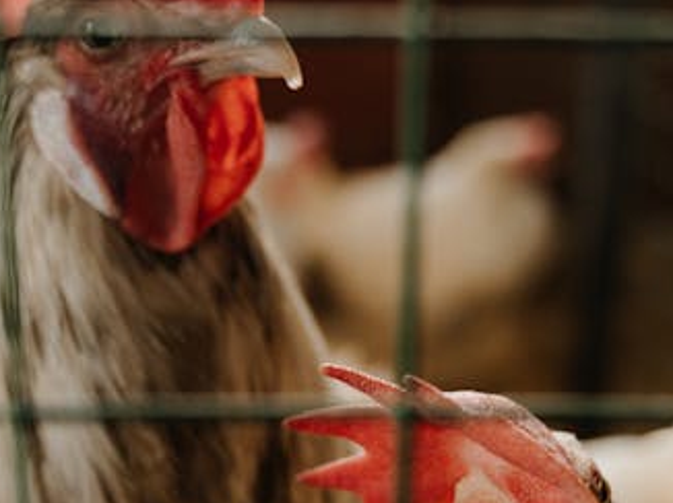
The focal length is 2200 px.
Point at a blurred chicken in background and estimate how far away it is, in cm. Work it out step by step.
Pixel: (455, 240)
Opposite edges: (263, 211), (552, 260)
Size in pixels = sqrt((552 - 263)^2 + (260 - 211)^2) = 293 px
True size ≈ 22.3 cm
Distance from the camera = focal length * true size / size in pixels = 2200 * 22.3 / 293 = 167.4 cm
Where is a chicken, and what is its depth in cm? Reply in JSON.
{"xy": [118, 337], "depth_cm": 64.7}
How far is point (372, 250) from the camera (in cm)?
165.1
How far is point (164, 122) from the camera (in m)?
0.63
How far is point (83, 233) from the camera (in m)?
0.64
